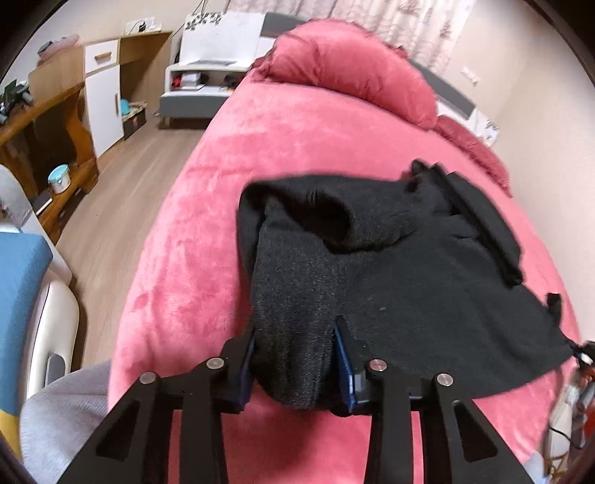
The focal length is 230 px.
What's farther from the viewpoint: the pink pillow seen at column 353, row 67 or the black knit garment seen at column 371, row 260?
pink pillow
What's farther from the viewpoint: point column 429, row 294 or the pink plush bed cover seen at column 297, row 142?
pink plush bed cover seen at column 297, row 142
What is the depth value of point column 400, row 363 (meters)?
0.158
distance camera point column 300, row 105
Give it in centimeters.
51.2
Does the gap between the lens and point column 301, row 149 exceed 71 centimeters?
no
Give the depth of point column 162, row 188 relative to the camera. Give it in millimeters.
879
